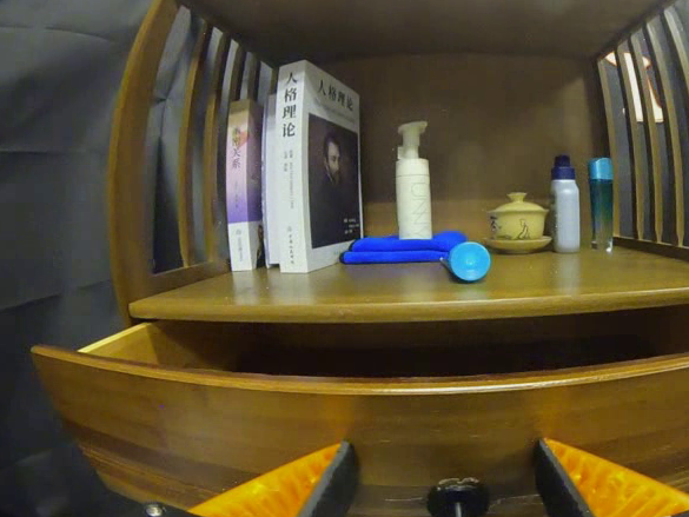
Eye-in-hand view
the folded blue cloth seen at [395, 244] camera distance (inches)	17.3
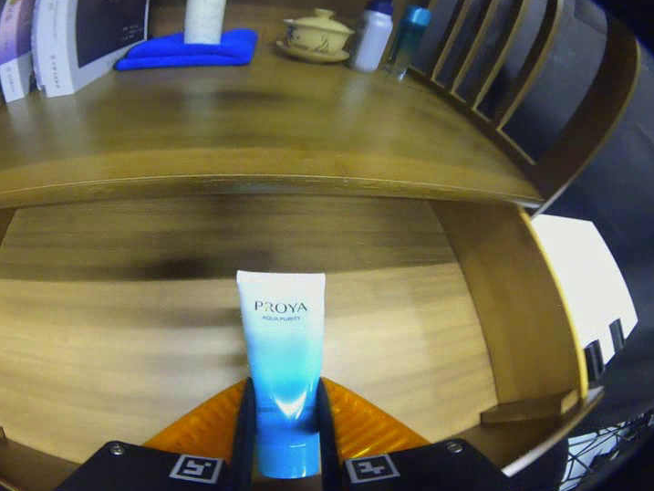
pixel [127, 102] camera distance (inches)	6.2
